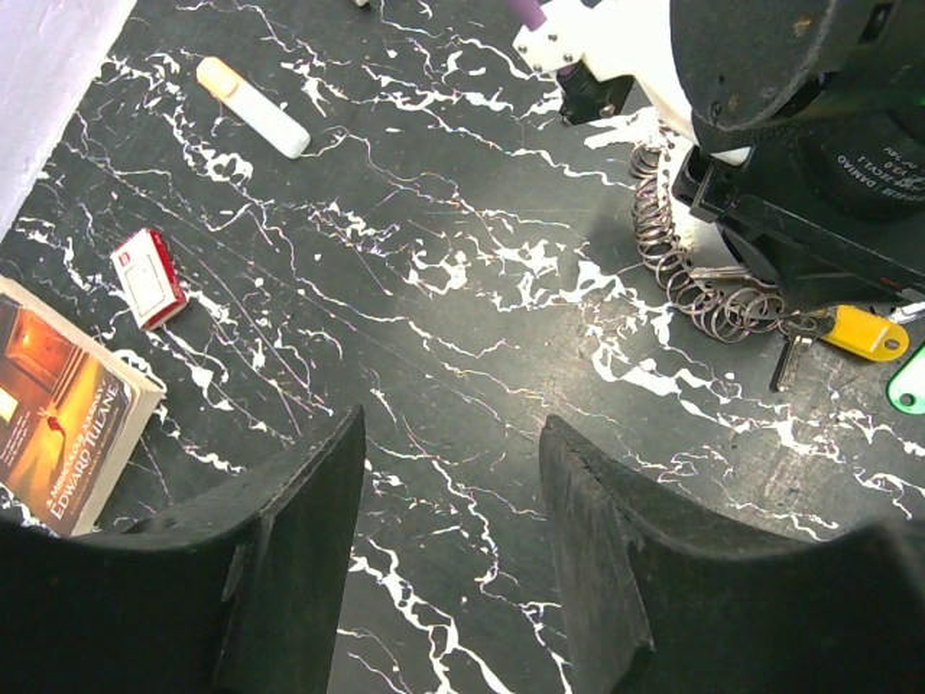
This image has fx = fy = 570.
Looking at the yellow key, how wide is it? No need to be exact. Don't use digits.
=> Twenty-one millimetres.
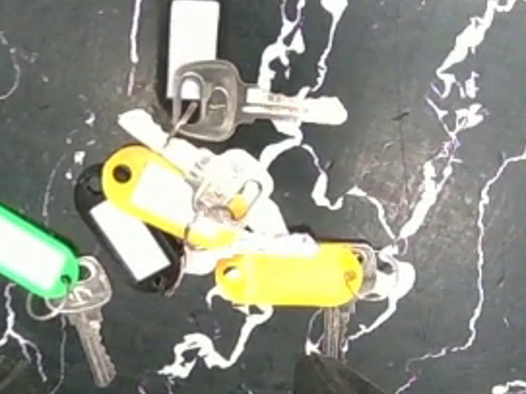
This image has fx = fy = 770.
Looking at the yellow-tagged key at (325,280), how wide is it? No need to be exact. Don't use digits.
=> Seventeen millimetres.
